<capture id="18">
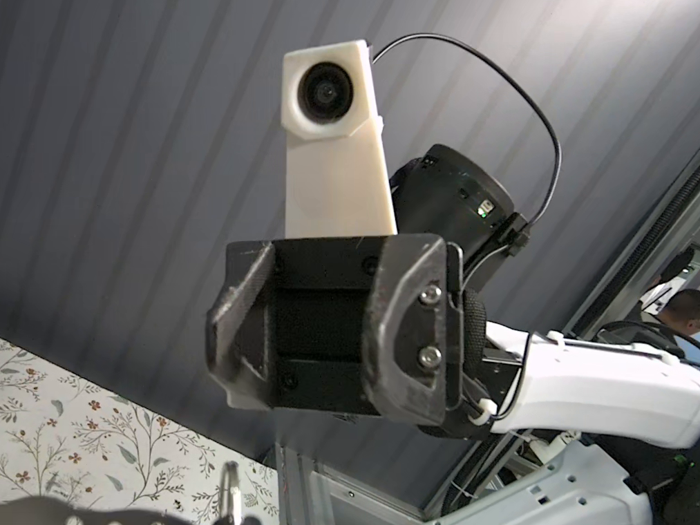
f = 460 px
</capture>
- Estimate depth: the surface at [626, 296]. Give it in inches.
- 28.6 inches
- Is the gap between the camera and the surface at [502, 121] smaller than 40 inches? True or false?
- true
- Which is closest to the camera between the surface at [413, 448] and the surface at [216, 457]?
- the surface at [216, 457]
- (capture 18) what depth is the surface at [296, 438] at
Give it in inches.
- 29.1 inches
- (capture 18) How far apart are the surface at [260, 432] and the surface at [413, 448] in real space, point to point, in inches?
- 9.7 inches
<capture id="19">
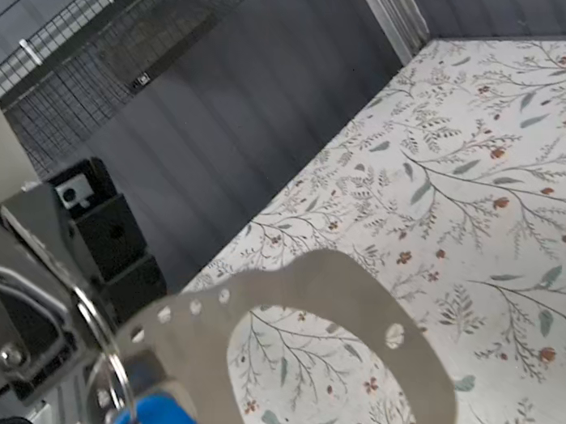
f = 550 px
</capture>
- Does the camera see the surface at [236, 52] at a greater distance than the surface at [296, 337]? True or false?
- true
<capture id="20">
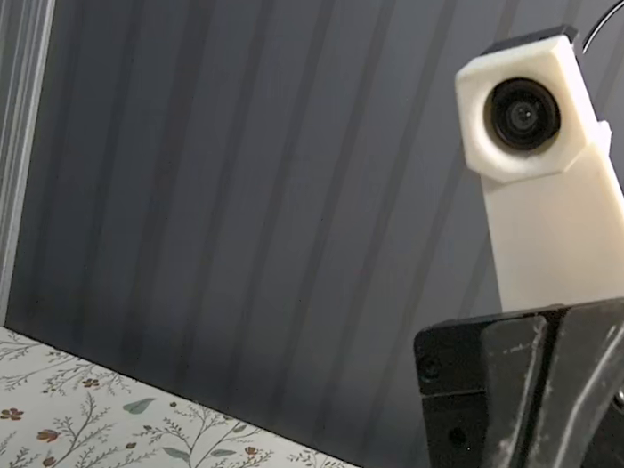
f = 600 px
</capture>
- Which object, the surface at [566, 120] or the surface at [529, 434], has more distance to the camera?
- the surface at [566, 120]
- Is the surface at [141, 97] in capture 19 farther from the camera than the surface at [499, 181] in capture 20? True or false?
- true
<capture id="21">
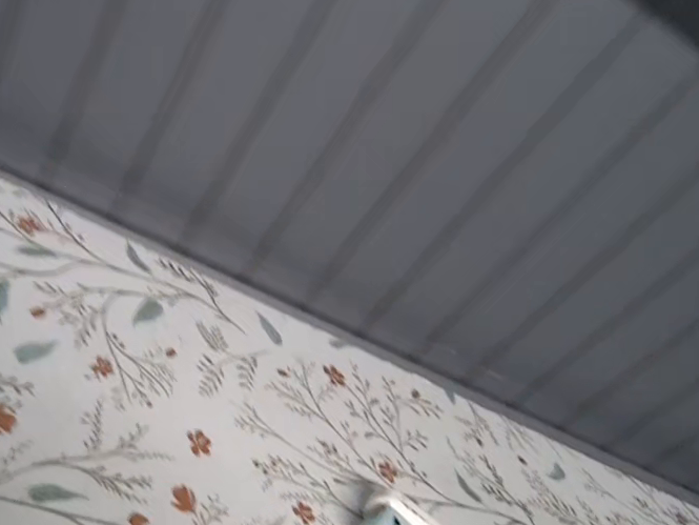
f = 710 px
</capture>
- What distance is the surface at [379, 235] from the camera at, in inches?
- 22.1 inches
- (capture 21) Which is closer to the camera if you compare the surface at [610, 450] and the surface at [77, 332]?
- the surface at [77, 332]
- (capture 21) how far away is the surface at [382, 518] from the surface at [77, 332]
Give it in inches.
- 8.1 inches
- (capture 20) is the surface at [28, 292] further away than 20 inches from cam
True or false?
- true
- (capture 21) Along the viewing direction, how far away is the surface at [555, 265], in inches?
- 23.4 inches
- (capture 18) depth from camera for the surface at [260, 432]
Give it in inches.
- 28.3 inches
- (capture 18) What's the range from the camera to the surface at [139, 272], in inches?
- 24.0 inches
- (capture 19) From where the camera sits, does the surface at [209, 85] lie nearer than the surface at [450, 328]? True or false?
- false
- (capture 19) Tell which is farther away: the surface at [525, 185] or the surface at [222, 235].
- the surface at [222, 235]
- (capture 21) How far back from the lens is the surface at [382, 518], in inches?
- 16.3 inches
